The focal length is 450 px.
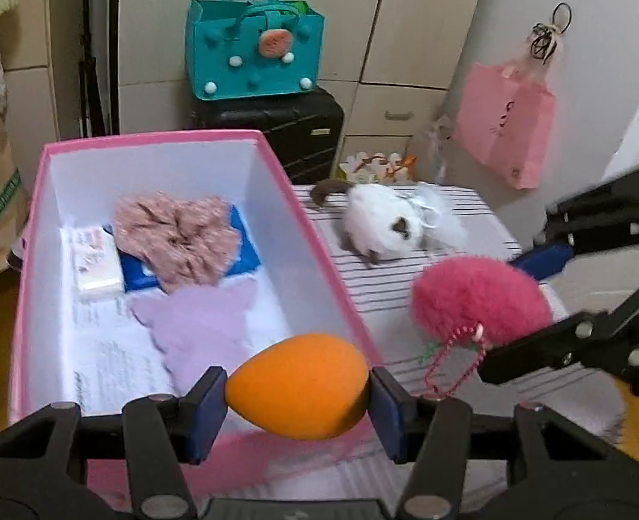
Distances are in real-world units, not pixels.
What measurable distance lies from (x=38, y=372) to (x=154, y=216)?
0.607 feet

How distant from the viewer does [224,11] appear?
884mm

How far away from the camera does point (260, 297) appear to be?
0.404m

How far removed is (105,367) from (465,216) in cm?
47.8

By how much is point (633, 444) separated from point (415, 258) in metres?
1.313

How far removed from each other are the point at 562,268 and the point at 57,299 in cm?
36.8

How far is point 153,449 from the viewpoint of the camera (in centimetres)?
7.7

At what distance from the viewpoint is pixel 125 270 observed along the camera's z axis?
1.227 feet

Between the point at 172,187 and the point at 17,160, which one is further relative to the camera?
the point at 17,160

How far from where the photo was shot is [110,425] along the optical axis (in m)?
0.092

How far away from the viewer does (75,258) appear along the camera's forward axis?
36.0cm

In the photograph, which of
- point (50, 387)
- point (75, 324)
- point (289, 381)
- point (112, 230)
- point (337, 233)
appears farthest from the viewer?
point (337, 233)

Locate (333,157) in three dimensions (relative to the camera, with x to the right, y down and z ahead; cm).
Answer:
(3.6, -26.3, 113.0)

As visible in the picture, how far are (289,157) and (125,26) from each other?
514 millimetres

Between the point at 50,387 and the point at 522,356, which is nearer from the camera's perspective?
the point at 522,356

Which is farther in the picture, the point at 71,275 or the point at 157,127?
the point at 157,127

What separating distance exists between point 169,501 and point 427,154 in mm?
1458

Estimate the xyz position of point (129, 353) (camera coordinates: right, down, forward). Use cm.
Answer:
(-15.1, 7.5, 33.1)

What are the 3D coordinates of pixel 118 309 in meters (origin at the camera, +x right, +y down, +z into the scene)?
(-0.173, 0.042, 0.357)

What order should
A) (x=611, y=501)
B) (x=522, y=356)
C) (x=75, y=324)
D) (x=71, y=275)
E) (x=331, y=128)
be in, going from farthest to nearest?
(x=331, y=128) > (x=71, y=275) > (x=75, y=324) > (x=522, y=356) > (x=611, y=501)

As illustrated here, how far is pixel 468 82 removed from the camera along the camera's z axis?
3.817ft

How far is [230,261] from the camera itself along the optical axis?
0.392 meters

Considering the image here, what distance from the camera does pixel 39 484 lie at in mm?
54
